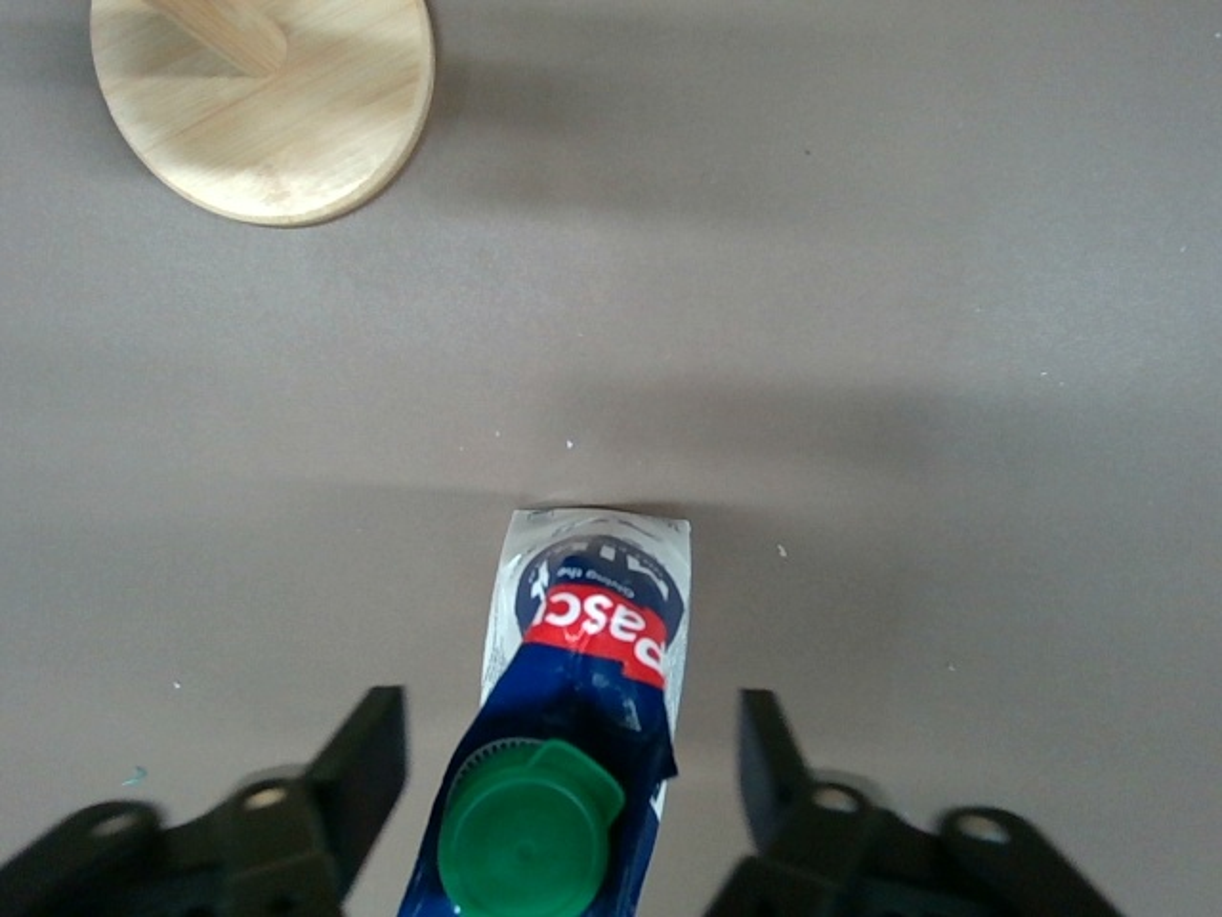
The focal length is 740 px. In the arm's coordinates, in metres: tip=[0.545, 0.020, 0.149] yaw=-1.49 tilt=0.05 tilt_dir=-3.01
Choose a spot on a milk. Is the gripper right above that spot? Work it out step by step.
Milk: pixel (583, 690)
Spot straight below the gripper: (570, 746)
Gap right in the picture ≈ 0.005 m
Gap up in the picture ≈ 0.022 m
Picture right, in the arm's axes = (cos(yaw), sin(yaw)) = (cos(-1.49), sin(-1.49)) = (0.081, -0.997)
Picture up, in the arm's axes = (-sin(yaw), cos(yaw)) = (0.997, 0.081)
Move = gap right * picture right + gap up * picture up = 0.005 * (0.081, -0.997) + 0.022 * (0.997, 0.081) = (0.022, -0.003) m
Goal = tip + move = (0.545, 0.020) + (0.022, -0.003) = (0.567, 0.017) m
Distance to move = sqrt(0.022^2 + (-0.003)^2) = 0.022 m
Lined up (within 0.02 m)? 0.022 >= 0.02, so no
